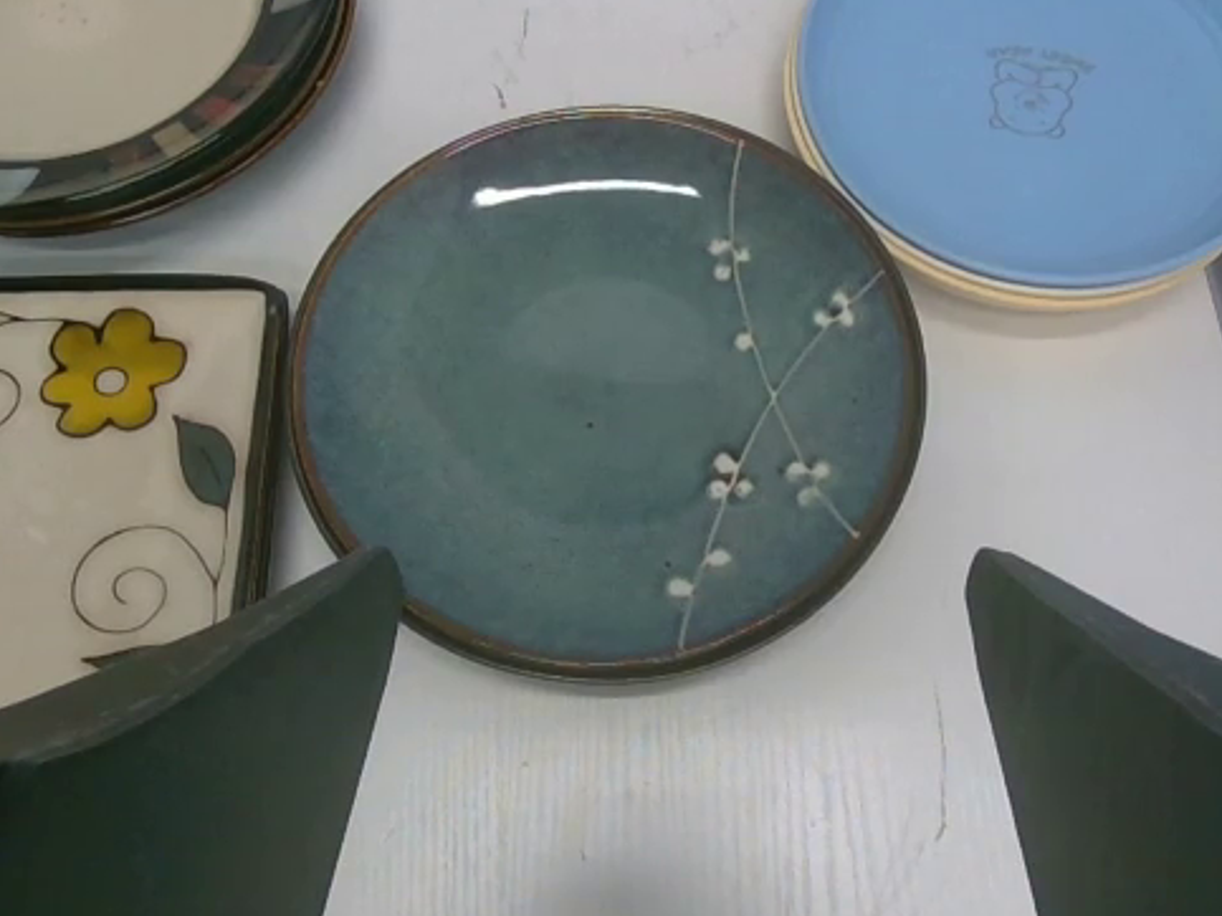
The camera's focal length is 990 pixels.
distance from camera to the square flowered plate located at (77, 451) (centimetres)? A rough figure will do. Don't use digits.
Thirty-five centimetres.
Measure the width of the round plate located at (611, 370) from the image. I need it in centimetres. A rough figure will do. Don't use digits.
Twenty-one centimetres.
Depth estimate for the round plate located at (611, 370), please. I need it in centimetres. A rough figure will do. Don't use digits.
Thirty-six centimetres.
